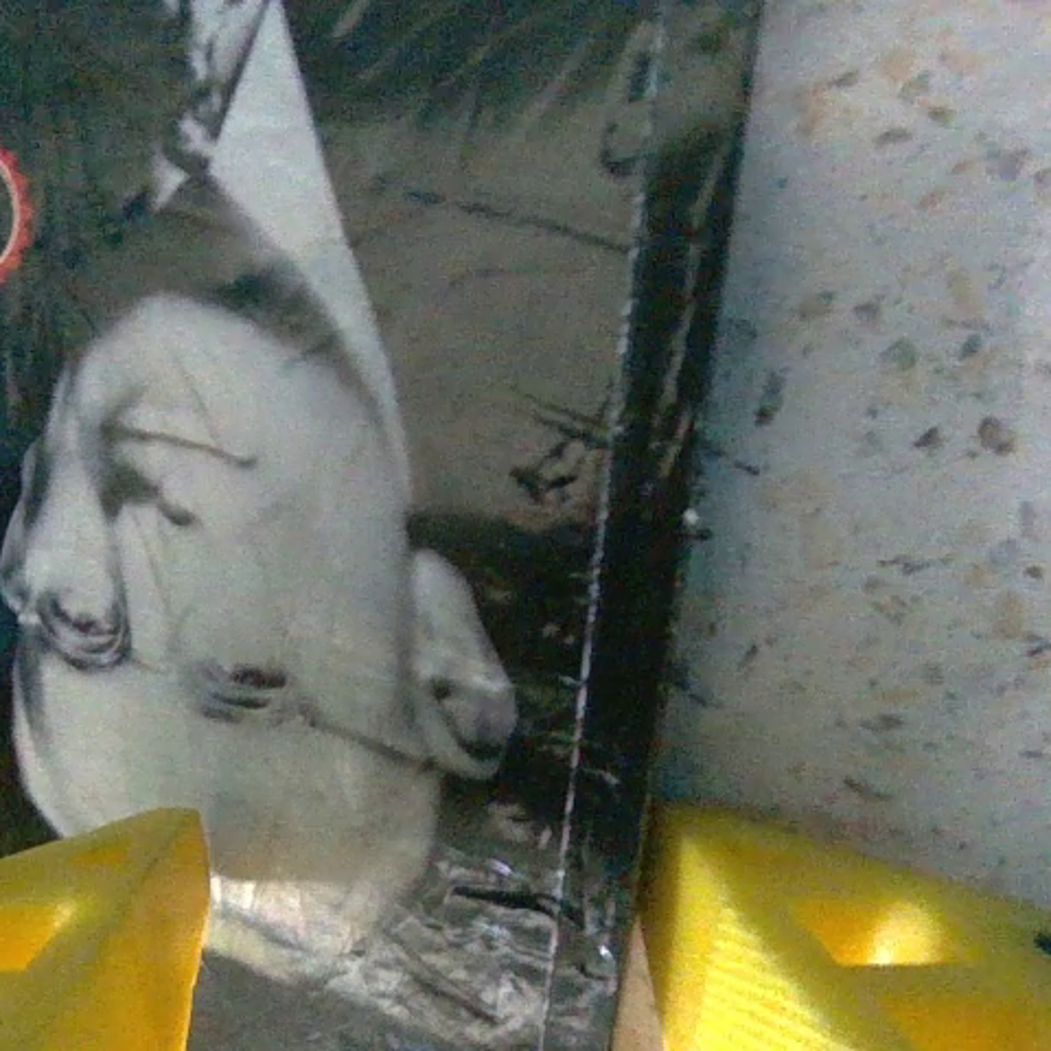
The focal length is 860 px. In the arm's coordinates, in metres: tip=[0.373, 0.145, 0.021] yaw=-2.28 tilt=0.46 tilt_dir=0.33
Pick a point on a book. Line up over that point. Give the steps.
Book: pixel (316, 439)
Spot straight below the gripper: (418, 852)
Offset right in the image ≈ -0.006 m
Offset up in the image ≈ 0.046 m
Image right, in the arm's axes = (cos(yaw), sin(yaw)) = (cos(-2.28), sin(-2.28)) = (-0.651, -0.759)
Image up, in the arm's axes = (-sin(yaw), cos(yaw)) = (0.759, -0.651)
Move = offset right × image right + offset up × image up = -0.006 × (-0.651, -0.759) + 0.046 × (0.759, -0.651) = (0.039, -0.025) m
Goal = tip + move = (0.373, 0.145) + (0.039, -0.025) = (0.412, 0.120) m
Distance to move = √(0.039² + (-0.025)²) = 0.046 m
Already lined up (within 0.02 m)? 0.046 ≥ 0.02, so no
